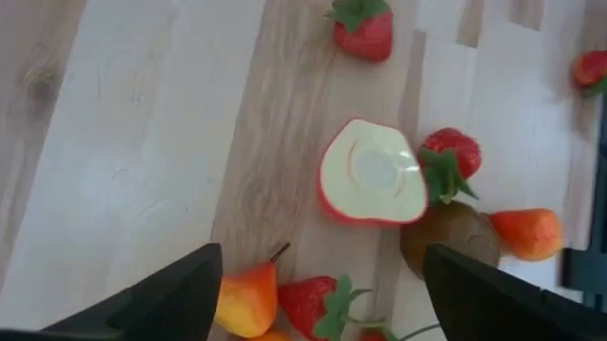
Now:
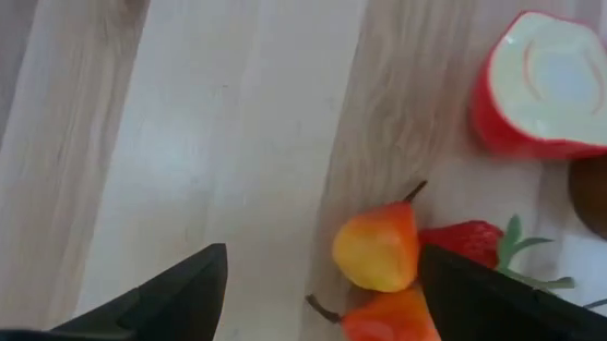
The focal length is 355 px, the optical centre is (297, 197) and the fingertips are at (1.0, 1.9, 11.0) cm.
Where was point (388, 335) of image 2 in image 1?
out of view
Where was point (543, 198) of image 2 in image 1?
[381, 253]
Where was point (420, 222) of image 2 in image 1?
[284, 277]
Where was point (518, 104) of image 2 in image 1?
[340, 191]
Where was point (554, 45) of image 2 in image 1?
[370, 144]
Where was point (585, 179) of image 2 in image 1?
[409, 238]
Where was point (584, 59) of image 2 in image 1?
[391, 155]
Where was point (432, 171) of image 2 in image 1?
[294, 235]
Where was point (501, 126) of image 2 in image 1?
[328, 208]
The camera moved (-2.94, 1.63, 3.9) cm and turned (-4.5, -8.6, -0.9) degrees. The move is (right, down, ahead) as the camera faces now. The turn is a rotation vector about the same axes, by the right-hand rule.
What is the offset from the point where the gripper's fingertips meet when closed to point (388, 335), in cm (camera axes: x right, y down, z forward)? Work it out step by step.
Match in image 1: out of view, so can't triangulate
Depth by eye ≈ 11.8 cm
Right of the camera = (x - centre x) * depth / focal length = (388 - 297) * 11.8 / 355 = 3.0 cm
Down from the camera = (y - centre y) * depth / focal length = (335 - 197) * 11.8 / 355 = 4.6 cm
From the fingertips = (right, down, depth) - fingertips = (3.0, 4.6, 11.8) - (1.0, 1.9, 11.0) = (2.0, 2.7, 0.8) cm
Between the fingers? no
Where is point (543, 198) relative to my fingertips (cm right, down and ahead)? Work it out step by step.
Match in image 1: (381, 253)
Lens distortion: small
Corrected for the turn = (381, 253) rotated by (4.5, 8.6, 0.9) degrees = (438, 228)
Shift in x = 438 - 543 = -105 px
Pixels from centre = 438 - 297 = 141 px
Depth = (focal length * move right - pixels from centre * move ahead) / shift = (355 * (-2.94) - 141 * 3.9) / (-105) = (-1043.7 - 549.9) / (-105) = -1593.6 / (-105) = 15.2 cm
Right of the camera = (x - centre x) * depth / focal length = (543 - 297) * 15.2 / 355 = 10.5 cm
Down from the camera = (y - centre y) * depth / focal length = (198 - 197) * 15.2 / 355 = 0.0 cm
From the fingertips = (right, down, depth) - fingertips = (10.5, 0.0, 15.2) - (1.0, 1.9, 11.0) = (9.5, -1.9, 4.2) cm
Between the fingers? no
